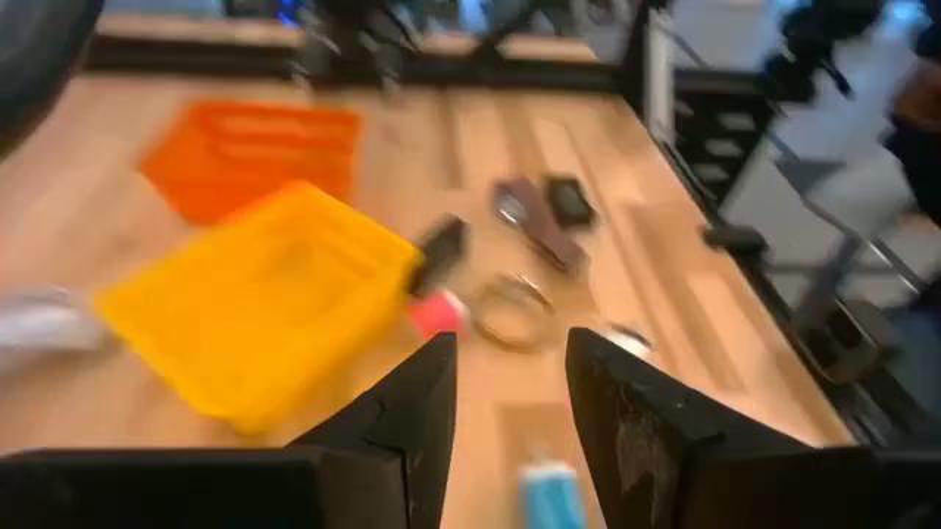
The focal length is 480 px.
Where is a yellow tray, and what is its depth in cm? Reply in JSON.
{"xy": [275, 294], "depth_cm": 34.5}
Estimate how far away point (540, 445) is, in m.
0.29
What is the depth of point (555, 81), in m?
0.62
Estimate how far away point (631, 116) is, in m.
0.60
